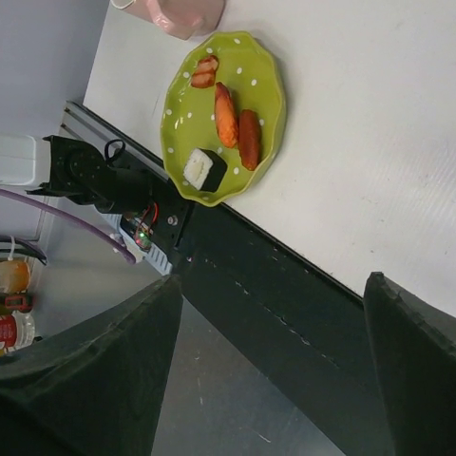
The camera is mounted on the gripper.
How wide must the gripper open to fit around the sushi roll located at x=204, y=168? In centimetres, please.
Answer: I'd put it at 4.6 cm.
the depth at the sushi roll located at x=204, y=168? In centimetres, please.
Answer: Approximately 45.8 cm.
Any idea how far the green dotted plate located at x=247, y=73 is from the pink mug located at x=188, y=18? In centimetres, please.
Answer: Roughly 9.2 cm.
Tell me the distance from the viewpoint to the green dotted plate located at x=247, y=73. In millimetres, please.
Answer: That's 455 mm.
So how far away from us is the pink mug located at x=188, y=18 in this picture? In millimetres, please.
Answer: 457 mm from the camera.
